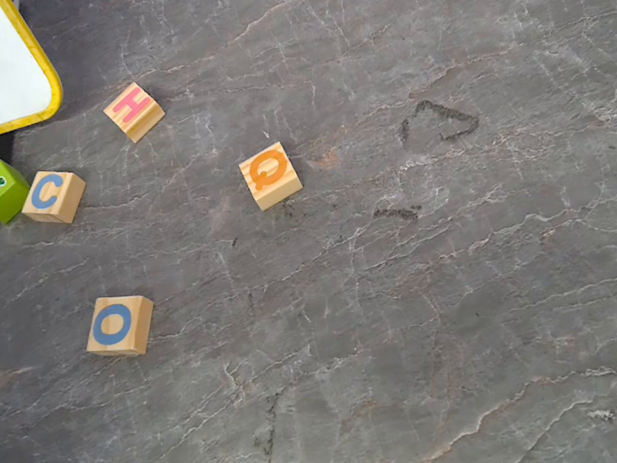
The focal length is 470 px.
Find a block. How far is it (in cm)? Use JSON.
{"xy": [270, 174], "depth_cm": 29.4}
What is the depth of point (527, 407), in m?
0.232
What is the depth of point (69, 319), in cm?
29.6
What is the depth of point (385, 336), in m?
0.258
